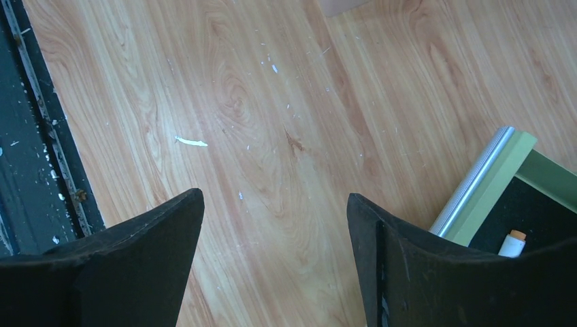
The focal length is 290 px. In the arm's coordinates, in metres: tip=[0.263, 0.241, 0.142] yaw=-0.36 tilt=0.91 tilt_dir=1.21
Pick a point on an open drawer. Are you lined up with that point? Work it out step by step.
Open drawer: at (477, 178)
Going straight down, the gripper lands at: (281, 185)
Gap right in the image ≈ 0.138 m
Gap up in the image ≈ 0.007 m
Image right, in the arm's axes = (cos(yaw), sin(yaw)) = (cos(-0.36), sin(-0.36)) = (0.936, -0.352)
Image up, in the arm's axes = (-sin(yaw), cos(yaw)) = (0.352, 0.936)
Move = gap right × image right + gap up × image up = 0.138 × (0.936, -0.352) + 0.007 × (0.352, 0.936) = (0.132, -0.042) m
Target = tip + move = (0.263, 0.241) + (0.132, -0.042) = (0.395, 0.199) m
Length of the move = √(0.132² + (-0.042)²) = 0.139 m
Lined up (within 0.02 m)? 0.139 ≥ 0.02, so no
